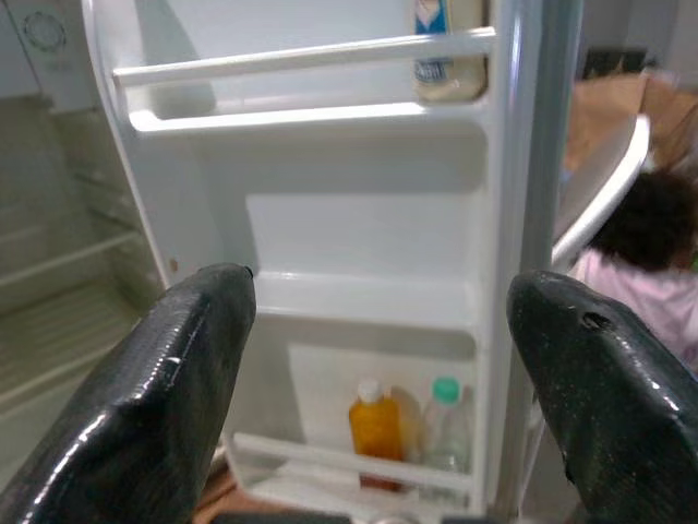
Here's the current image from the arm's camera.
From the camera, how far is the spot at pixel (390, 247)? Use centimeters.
Approximately 44.4cm
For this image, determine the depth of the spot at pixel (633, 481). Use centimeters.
Approximately 6.3cm
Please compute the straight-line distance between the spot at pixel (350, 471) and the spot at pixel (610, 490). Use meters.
Approximately 0.531m
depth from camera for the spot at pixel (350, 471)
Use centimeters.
Approximately 54.7cm
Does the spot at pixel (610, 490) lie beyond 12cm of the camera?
Nope
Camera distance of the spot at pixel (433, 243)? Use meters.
Approximately 0.427m
